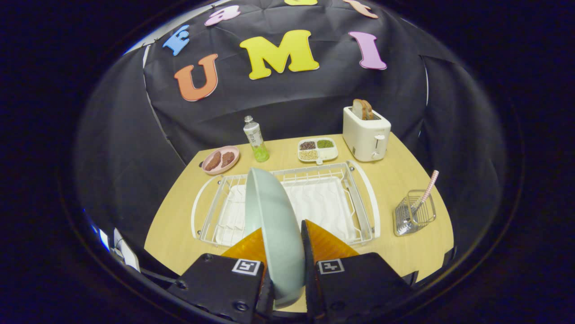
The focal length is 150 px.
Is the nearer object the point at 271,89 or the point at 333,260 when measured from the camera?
the point at 333,260

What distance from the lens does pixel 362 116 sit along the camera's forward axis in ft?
1.42

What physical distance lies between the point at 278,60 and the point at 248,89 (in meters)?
0.22

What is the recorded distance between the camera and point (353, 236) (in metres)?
0.28

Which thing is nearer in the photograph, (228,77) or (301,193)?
(301,193)

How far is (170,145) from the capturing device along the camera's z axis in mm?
710

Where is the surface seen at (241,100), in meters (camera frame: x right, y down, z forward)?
(-0.246, -0.371, 0.616)

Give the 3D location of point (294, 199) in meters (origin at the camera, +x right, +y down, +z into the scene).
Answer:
(0.008, 0.108, 0.400)

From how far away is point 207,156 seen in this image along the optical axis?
2.115 feet

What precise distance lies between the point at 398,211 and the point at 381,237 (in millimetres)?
82

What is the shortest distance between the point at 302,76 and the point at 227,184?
609 millimetres

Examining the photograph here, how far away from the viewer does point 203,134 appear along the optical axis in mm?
738

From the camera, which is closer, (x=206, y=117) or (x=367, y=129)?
(x=367, y=129)

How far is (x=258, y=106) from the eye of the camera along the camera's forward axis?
2.118ft

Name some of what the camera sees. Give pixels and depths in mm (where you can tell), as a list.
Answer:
- spoon (433,181)
- dish rack (356,199): 325 mm
- wire basket (415,216)
- pale green plate (275,229)

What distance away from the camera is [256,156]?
22.61 inches

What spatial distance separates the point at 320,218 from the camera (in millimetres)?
337

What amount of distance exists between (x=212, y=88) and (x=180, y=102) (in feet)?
0.79
